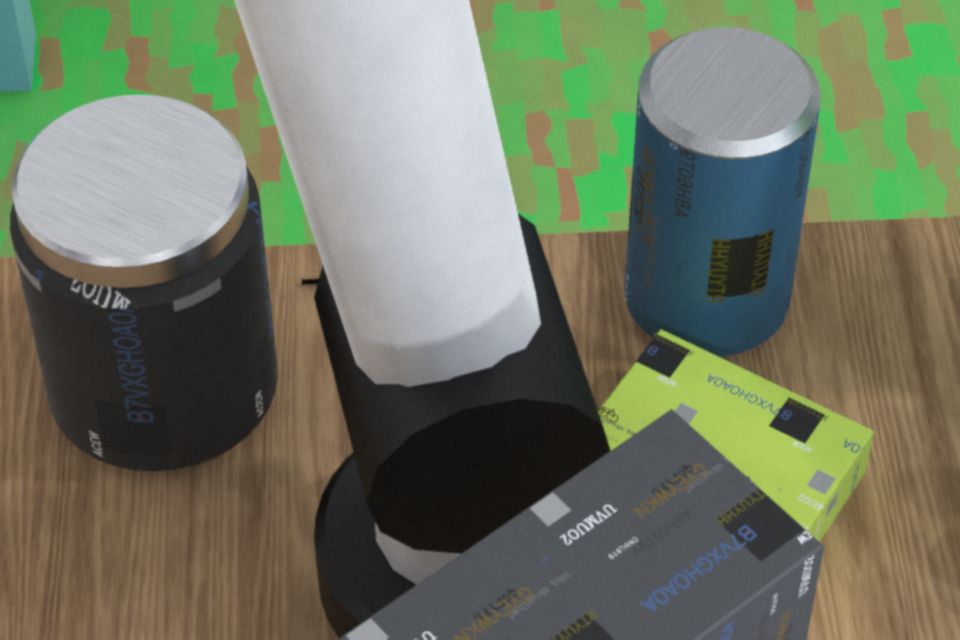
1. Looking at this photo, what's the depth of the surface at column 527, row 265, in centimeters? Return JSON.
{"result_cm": 75.0}
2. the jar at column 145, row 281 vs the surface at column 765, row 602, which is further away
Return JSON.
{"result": "jar at column 145, row 281"}
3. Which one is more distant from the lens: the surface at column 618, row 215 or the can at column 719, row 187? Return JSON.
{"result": "surface at column 618, row 215"}
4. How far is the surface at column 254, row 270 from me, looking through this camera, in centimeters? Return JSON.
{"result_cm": 87.3}
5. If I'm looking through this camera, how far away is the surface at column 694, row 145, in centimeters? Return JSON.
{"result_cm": 86.6}
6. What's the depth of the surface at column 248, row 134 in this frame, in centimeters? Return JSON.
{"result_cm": 233.9}
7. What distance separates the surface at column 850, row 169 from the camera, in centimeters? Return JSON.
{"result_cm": 230.9}
